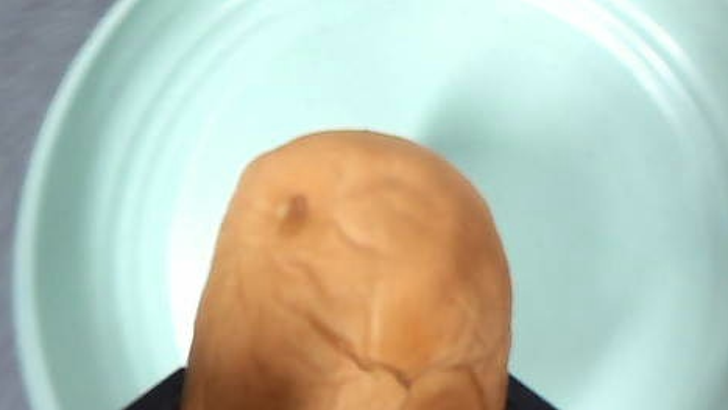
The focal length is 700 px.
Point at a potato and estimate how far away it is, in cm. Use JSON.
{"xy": [346, 379], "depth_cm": 9.4}
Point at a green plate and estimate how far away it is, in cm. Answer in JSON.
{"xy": [496, 13], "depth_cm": 18.9}
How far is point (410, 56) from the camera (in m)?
0.192
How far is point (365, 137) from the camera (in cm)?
11.0
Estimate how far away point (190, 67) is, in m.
0.192
